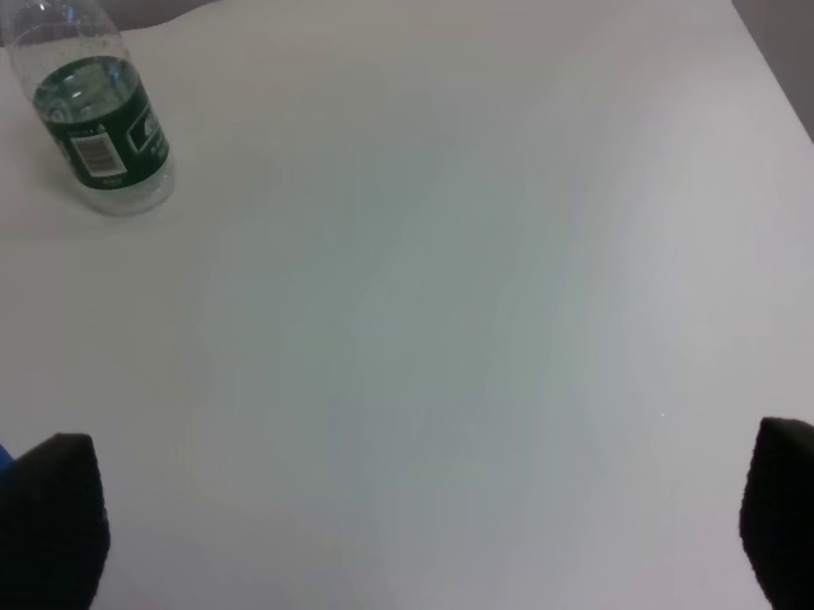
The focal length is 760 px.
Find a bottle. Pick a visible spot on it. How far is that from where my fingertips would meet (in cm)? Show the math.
Where the fingertips would meet: pixel (434, 506), depth ≈ 12.0 cm
Bottle: pixel (94, 127), depth ≈ 40.5 cm
Ahead = object depth - fingertip depth = 40.5 - 12.0 = 28.5 cm
Right of the fingertips ≈ -16.7 cm
Down from the fingertips ≈ -12.6 cm
Straight-line distance = sqrt(ahead^2 + right^2 + down^2) = sqrt(28.5^2 + (-16.7)^2 + (-12.6)^2) = 35.4 cm
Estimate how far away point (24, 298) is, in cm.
42.2
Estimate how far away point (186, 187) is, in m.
0.467
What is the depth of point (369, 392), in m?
0.367
